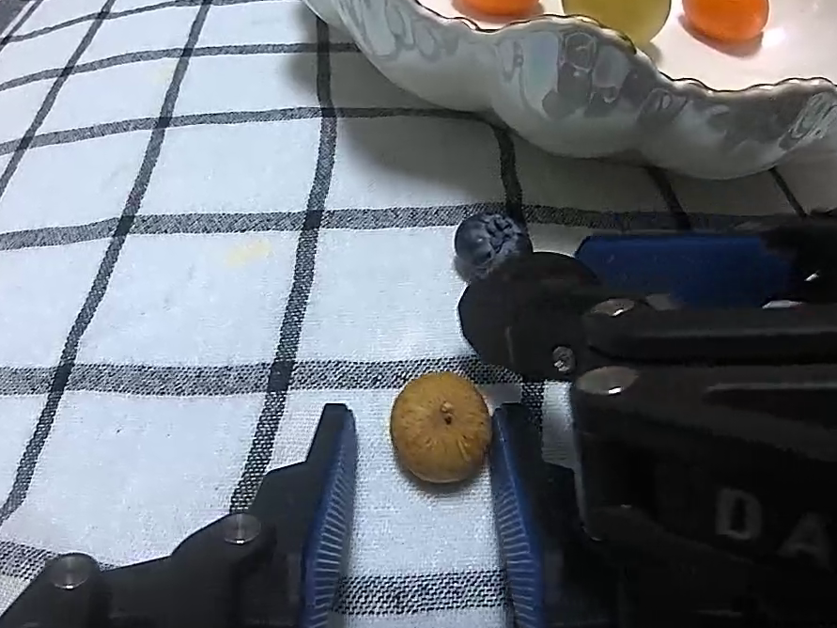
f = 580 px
[request] A graduated filter darkens the photo progressively toward its top edge. Which of the tan round fruit at [441, 421] or the blueberry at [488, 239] gets darkened more?
[reply] the blueberry
[request] Of the two upright gridlines in a rule-of-thirds overlay, which one, right or left, is more distant from the checked cloth at [154, 222]?
[reply] right
